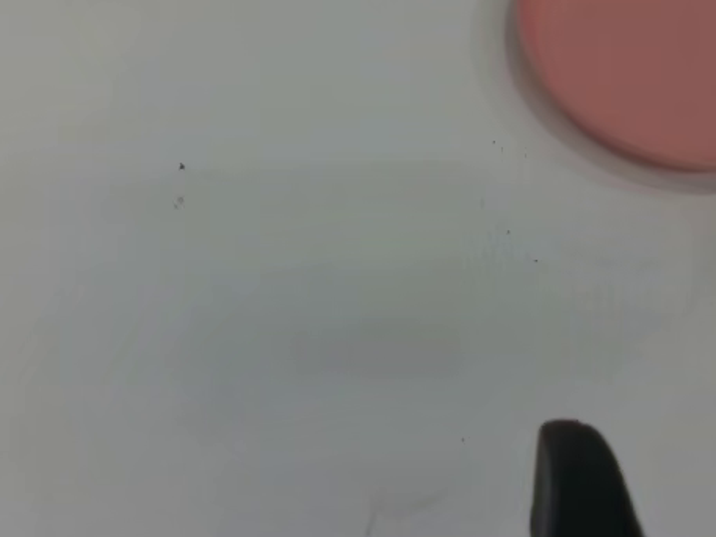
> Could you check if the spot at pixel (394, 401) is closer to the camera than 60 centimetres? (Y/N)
Y
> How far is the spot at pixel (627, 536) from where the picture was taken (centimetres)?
9.7
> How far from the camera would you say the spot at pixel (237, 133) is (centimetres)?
50.6
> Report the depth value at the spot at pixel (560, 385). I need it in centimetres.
44.3
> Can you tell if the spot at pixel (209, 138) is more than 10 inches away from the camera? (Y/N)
Y
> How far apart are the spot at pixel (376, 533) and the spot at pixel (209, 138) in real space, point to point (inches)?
8.7
